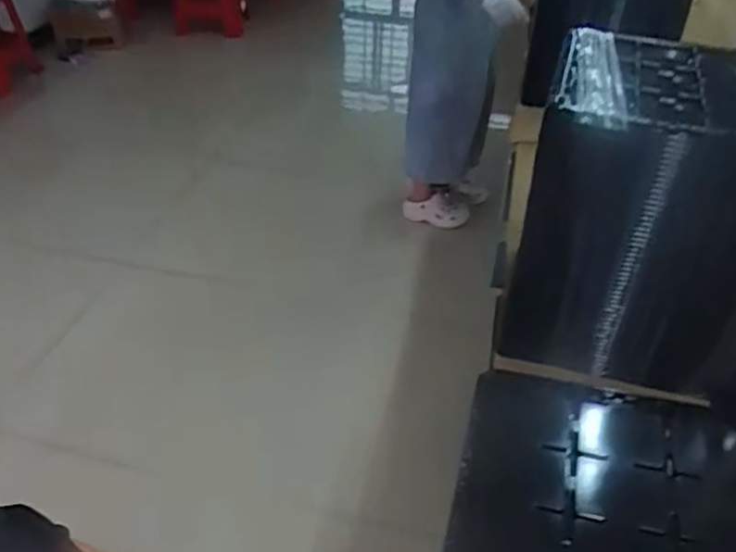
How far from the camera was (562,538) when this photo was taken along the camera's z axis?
0.683 metres

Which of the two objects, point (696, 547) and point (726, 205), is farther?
point (726, 205)

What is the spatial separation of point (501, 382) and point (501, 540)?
218mm

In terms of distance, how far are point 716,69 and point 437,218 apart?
1.538 m

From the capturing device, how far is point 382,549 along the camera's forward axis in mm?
1634

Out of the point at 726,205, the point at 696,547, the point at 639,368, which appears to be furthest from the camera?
the point at 639,368

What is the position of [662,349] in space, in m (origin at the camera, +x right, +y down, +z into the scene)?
(0.414, 0.105, 0.957)

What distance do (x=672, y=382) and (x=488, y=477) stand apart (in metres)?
0.367

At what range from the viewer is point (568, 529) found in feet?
2.268

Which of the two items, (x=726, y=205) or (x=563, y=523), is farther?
(x=726, y=205)

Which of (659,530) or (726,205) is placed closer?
(659,530)

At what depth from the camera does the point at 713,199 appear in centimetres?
85.0

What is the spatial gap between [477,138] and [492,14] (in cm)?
54.3

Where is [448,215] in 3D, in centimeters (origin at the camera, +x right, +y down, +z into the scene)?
(29.3, -21.7, 251.3)

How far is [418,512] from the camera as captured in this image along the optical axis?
5.426 feet

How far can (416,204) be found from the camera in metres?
2.451

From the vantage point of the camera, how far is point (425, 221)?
8.276ft

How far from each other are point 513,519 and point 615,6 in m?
1.259

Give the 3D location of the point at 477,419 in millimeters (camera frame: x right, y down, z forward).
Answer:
(132, 172, 812)

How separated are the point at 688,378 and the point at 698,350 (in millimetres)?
45

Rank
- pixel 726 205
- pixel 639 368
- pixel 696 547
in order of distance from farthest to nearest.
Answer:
1. pixel 639 368
2. pixel 726 205
3. pixel 696 547

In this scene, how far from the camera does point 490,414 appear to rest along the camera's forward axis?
80.8 centimetres

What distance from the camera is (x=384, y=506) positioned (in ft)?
5.577
